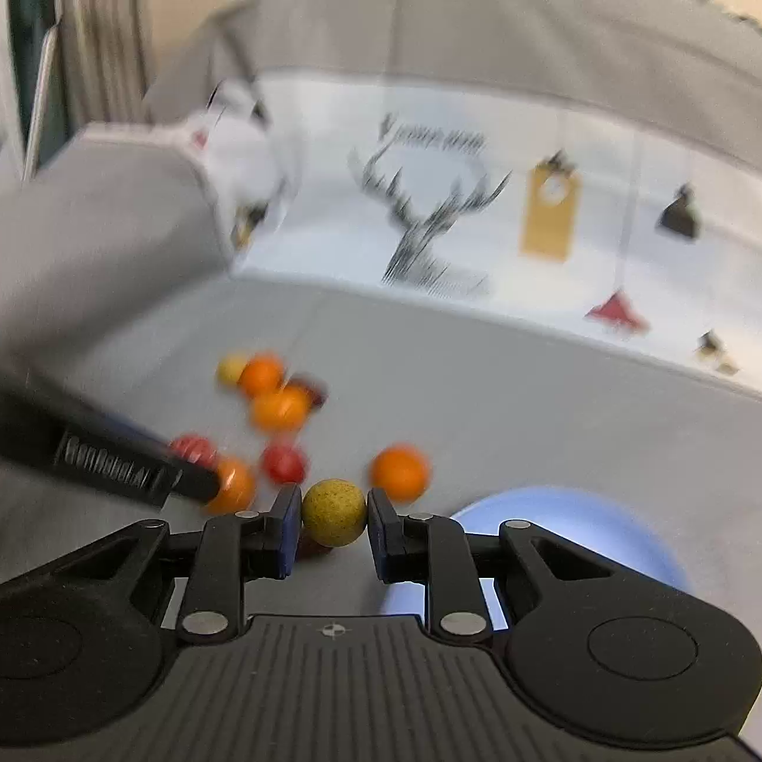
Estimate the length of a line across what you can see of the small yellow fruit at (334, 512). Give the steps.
Physical size ≈ 2.2 cm
Edge pixels: (334, 479), (334, 547)
Size in pixels = 547 − 479 = 68 px
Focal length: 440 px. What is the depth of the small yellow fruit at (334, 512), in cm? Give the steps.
Depth = focal length × physical size / size in pixels = 440 × 2.2 / 68 = 14.2 cm
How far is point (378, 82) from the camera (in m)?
0.45
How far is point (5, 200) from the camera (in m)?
0.28
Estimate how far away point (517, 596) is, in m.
0.07
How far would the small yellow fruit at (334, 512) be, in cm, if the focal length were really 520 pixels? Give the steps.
Depth = focal length × physical size / size in pixels = 520 × 2.2 / 68 = 16.8 cm
